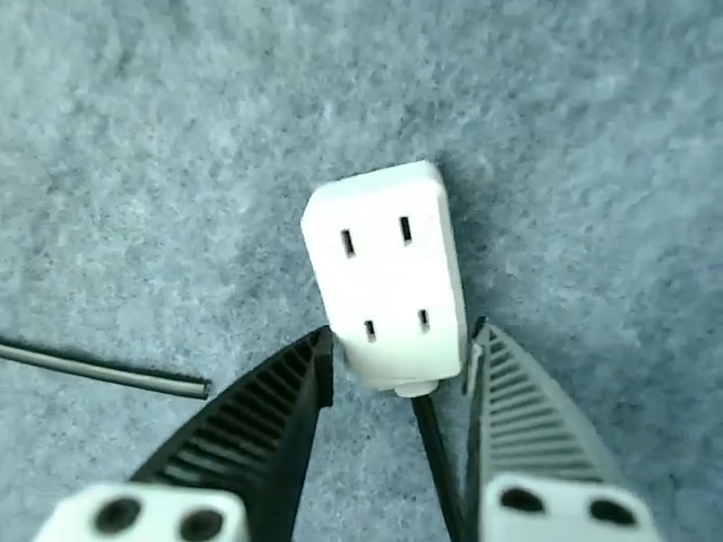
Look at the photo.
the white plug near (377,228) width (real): 31 mm
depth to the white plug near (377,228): 107 mm
